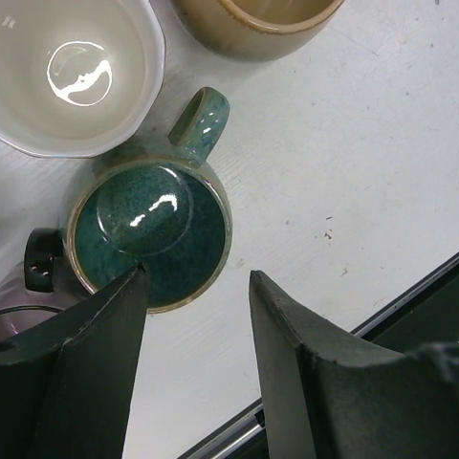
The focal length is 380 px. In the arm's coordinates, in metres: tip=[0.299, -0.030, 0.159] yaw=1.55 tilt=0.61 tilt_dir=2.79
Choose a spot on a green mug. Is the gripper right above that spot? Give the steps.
Green mug: at (149, 234)
Spot straight below the gripper: (163, 200)
Offset right in the image ≈ -0.012 m
Offset up in the image ≈ -0.026 m
Image right, in the arm's axes = (cos(yaw), sin(yaw)) = (cos(1.55), sin(1.55)) = (0.021, 1.000)
Image up, in the arm's axes = (-sin(yaw), cos(yaw)) = (-1.000, 0.021)
Move = offset right × image right + offset up × image up = -0.012 × (0.021, 1.000) + (-0.026) × (-1.000, 0.021) = (0.026, -0.013) m
Goal = tip + move = (0.299, -0.030) + (0.026, -0.013) = (0.325, -0.043) m
Length of the move = √(0.026² + (-0.013)²) = 0.029 m
Lined up (within 0.02 m)? 0.029 ≥ 0.02, so no
